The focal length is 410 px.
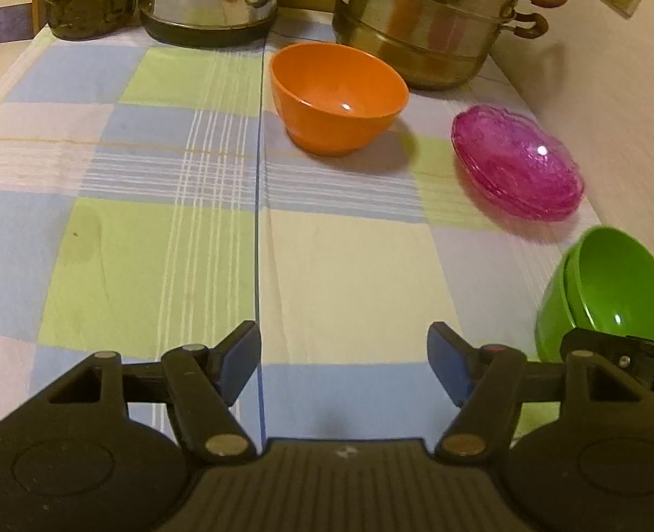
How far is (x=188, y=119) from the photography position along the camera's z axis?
1.401 ft

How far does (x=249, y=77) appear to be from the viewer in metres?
0.50

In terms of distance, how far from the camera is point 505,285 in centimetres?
38.7

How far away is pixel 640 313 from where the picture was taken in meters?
0.32

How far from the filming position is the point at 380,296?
0.35 m

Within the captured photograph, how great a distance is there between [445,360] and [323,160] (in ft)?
1.13

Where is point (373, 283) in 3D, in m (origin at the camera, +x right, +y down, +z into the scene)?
(0.041, 0.015, 0.357)

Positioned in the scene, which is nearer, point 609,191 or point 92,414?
point 92,414

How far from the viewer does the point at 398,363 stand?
318mm

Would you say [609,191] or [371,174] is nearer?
[371,174]

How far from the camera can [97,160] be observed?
1.197 ft

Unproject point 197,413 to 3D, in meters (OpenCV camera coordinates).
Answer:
(-0.025, 0.029, 0.073)

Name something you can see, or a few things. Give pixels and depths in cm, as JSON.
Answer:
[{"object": "orange bowl", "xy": [337, 96], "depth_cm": 46.4}]

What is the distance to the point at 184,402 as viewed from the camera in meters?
0.08

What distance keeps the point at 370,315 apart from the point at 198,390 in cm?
26.5

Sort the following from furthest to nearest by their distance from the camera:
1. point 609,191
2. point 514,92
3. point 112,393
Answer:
1. point 514,92
2. point 609,191
3. point 112,393

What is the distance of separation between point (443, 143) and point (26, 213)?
49.7 cm

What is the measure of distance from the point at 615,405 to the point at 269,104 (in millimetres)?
486
